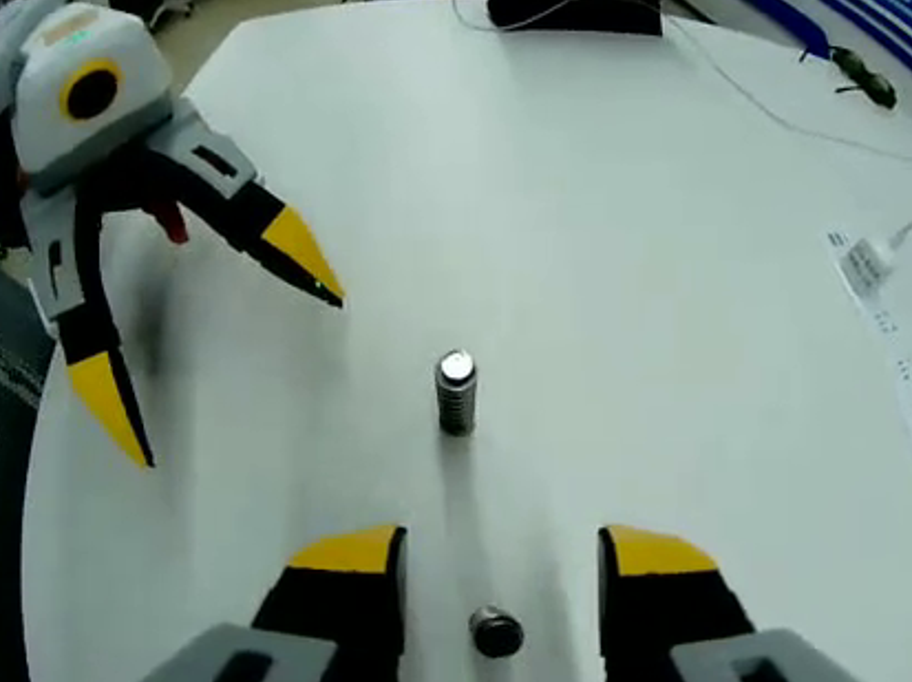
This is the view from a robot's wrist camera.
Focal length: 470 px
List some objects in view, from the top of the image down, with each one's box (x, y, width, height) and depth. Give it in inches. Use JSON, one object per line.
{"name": "dark green object", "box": [830, 46, 67, 64], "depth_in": 23.1}
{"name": "metal bolt", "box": [435, 349, 42, 86], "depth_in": 6.3}
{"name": "metal bolt", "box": [468, 605, 55, 53], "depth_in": 4.4}

